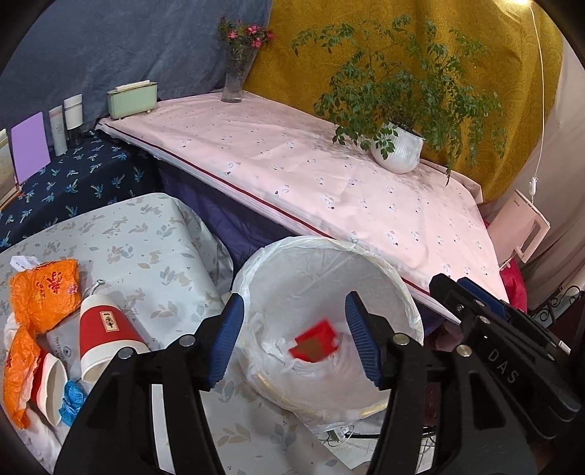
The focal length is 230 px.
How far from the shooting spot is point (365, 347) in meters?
0.086

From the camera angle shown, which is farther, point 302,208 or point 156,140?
point 156,140

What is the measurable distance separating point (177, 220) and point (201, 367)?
31.3 cm

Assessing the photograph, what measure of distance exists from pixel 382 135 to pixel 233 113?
52.4 cm

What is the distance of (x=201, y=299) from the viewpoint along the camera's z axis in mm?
242

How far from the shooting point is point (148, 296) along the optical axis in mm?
224

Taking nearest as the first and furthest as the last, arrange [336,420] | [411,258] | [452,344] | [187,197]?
[336,420] → [411,258] → [452,344] → [187,197]

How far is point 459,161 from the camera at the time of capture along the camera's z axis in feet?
2.167

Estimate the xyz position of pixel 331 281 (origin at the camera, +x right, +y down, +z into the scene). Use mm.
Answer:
(65, 77, 382)

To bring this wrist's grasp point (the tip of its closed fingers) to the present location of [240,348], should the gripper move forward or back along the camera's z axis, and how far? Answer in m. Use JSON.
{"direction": "forward", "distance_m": 0.070}

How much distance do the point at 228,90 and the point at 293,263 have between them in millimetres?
902

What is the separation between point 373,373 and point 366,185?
47.7 cm

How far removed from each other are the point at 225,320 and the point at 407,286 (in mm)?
306

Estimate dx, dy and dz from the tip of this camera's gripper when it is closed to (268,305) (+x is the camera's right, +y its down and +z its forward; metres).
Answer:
(-0.043, 0.086, 0.254)

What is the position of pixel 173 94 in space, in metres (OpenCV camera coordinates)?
(-0.557, -0.665, 0.780)

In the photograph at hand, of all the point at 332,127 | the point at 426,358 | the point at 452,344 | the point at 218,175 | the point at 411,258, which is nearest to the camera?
the point at 426,358

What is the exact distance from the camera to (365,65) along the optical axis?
1.863 feet

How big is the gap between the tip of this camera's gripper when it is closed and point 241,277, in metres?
0.138

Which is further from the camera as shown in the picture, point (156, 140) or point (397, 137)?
point (397, 137)

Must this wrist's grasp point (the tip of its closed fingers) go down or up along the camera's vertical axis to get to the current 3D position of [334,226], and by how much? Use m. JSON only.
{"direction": "up", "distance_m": 0.051}

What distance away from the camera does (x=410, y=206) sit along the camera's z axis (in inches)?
18.67

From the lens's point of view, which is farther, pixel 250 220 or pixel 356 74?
pixel 250 220

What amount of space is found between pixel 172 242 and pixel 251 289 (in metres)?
0.142

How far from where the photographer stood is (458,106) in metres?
0.464

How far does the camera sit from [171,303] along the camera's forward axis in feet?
0.746

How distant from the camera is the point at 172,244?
0.950ft

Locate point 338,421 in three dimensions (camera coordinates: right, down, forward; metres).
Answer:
(0.044, 0.182, 0.164)
